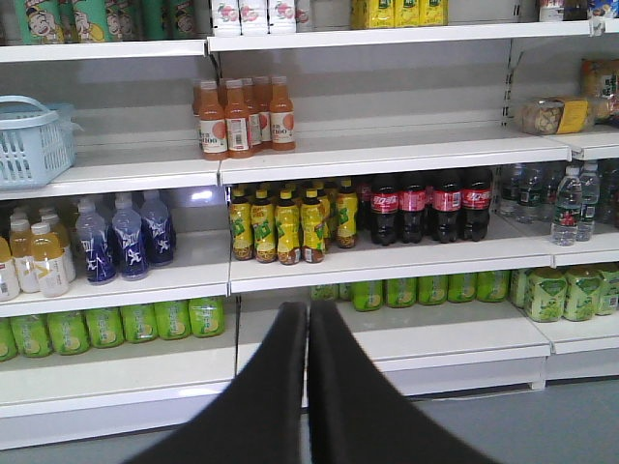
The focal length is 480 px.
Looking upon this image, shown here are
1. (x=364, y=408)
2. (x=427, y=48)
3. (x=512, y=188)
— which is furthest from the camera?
(x=512, y=188)

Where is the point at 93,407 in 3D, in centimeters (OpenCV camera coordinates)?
(-55.1, 48.9, 125.0)

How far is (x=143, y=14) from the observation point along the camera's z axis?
127.5 cm

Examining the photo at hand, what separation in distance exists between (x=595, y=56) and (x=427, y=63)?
53.4 cm

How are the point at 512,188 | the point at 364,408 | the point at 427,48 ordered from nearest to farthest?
1. the point at 364,408
2. the point at 427,48
3. the point at 512,188

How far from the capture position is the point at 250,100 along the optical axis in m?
1.272

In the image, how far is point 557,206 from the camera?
1.354 m

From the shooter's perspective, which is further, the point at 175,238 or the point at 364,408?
the point at 175,238

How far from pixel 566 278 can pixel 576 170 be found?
0.332 meters

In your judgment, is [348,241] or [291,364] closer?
[291,364]

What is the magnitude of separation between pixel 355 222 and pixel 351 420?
134.2cm

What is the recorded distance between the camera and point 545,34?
1104 mm

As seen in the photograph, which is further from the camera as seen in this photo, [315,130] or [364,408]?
[315,130]

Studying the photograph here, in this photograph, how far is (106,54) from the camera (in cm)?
100.5

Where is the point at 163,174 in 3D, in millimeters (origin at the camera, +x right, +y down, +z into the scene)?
(-340, -105, 1140)

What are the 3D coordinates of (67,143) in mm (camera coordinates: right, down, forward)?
(-593, -186, 1196)

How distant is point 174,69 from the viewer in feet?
4.547

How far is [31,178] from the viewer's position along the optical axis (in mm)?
1056

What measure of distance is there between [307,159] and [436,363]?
674 mm

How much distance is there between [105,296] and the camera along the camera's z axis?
47.87 inches

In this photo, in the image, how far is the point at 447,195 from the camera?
1.361m

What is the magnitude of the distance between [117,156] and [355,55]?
0.743 m

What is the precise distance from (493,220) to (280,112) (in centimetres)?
78.5
